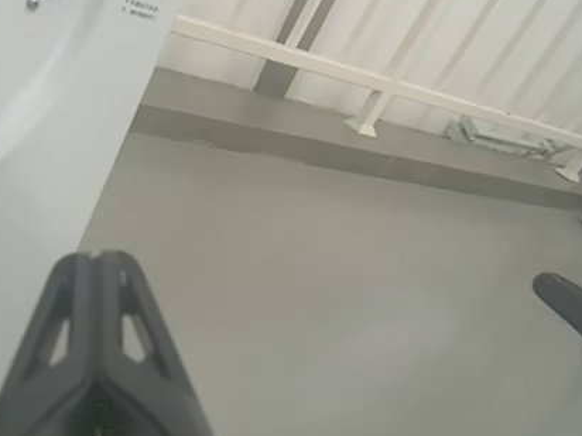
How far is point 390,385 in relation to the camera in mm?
1016

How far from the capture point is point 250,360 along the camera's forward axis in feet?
2.978

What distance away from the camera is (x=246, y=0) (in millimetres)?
1461

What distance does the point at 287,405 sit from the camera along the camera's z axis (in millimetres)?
883

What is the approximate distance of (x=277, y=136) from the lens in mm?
1500

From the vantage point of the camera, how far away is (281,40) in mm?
1561
